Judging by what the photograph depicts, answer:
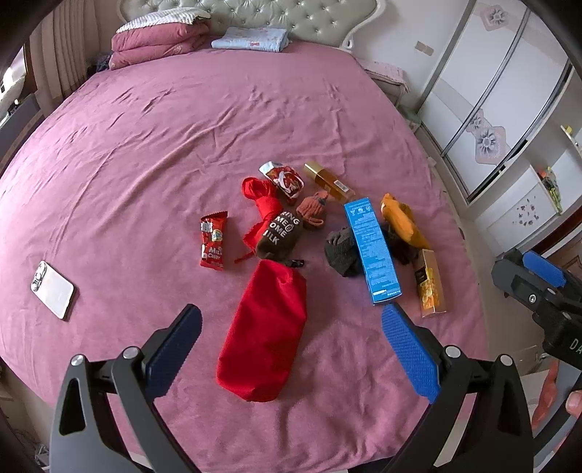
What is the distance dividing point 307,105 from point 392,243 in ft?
1.712

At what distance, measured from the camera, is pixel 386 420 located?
247mm

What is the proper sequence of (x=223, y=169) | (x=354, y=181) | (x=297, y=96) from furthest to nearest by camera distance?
(x=297, y=96) > (x=354, y=181) > (x=223, y=169)

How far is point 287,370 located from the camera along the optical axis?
0.270 m

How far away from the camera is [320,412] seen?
0.819 feet

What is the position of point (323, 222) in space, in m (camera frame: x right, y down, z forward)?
(0.052, -0.034, 0.371)

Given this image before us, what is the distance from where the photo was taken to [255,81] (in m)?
0.676

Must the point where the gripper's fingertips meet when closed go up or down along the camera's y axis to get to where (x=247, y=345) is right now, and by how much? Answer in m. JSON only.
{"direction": "down", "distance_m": 0.094}

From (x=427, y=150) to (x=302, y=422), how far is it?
2.171 m

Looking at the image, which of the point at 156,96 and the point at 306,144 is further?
the point at 156,96

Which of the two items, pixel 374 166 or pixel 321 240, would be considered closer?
pixel 321 240

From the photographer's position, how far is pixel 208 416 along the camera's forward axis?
22.1 cm

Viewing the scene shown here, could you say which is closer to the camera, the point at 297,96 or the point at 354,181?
the point at 354,181

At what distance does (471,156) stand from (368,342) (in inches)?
68.14

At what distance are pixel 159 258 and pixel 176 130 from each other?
0.363 metres

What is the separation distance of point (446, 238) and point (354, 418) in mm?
456

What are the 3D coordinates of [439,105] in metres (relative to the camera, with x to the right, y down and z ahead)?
(1.338, -1.245, 1.411)

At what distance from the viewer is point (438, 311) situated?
31.4 centimetres

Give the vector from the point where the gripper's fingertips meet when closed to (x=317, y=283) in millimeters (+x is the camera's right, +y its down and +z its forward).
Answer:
(39, 29, 216)

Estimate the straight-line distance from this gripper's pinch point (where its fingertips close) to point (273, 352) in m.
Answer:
0.176

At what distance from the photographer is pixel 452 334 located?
0.334 m

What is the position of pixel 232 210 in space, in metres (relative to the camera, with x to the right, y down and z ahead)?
(-0.106, -0.059, 0.387)

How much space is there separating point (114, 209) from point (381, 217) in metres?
0.546

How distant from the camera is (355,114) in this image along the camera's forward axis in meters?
0.653

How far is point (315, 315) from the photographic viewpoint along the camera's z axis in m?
0.322

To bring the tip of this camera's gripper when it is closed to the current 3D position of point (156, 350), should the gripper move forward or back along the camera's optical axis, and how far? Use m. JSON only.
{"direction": "back", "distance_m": 0.062}

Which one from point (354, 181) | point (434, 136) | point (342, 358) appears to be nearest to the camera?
point (342, 358)
